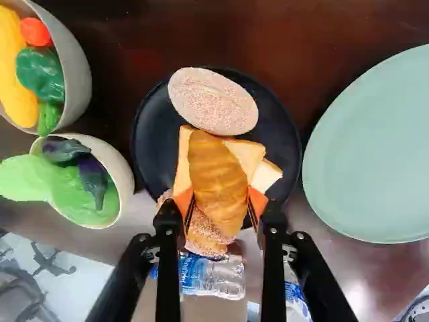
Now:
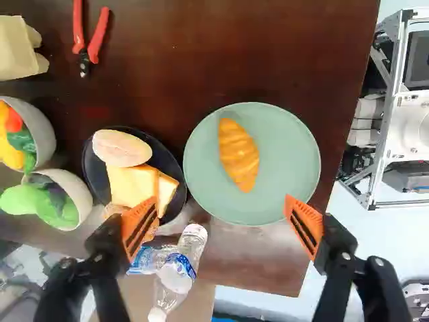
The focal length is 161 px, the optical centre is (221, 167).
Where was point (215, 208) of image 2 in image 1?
[335, 214]
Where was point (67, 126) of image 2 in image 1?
[115, 67]
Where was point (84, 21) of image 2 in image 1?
out of view
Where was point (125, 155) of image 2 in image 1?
[234, 115]
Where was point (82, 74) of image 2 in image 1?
out of view
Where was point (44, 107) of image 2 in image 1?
[81, 33]
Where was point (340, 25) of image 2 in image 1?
out of view
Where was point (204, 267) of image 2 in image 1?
hidden
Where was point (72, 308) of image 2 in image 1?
on the gripper
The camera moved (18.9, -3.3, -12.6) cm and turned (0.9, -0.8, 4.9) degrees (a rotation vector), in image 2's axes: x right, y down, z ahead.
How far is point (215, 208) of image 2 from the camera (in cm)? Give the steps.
In image 1: (335, 214)
Lens distortion: small
Without the rotation = (335, 214) rotated by (-0.9, 0.8, -4.9) degrees = (343, 207)
Parallax in x = 343 - 215 = 128 px
Pixels from centre = 343 - 221 = 122 px
Depth = (focal length * move right - pixels from centre * move ahead) / parallax = (161 * 18.9 - 122 * (-12.6)) / 128 = (3042.9 - (-1537.2)) / 128 = 4580.1 / 128 = 35.8 cm
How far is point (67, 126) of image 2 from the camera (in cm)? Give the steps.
In image 1: (115, 67)
Lens distortion: small
Without the rotation = (115, 67) rotated by (-0.9, 0.8, -4.9) degrees = (111, 80)
Parallax in y = 80 - 126 = -46 px
Pixels from centre = 80 - 167 = -87 px
Depth = (focal length * move down - pixels from centre * move ahead) / parallax = (161 * (-3.3) - (-87) * (-12.6)) / (-46) = (-531.3 - 1096.2) / (-46) = -1627.5 / (-46) = 35.4 cm
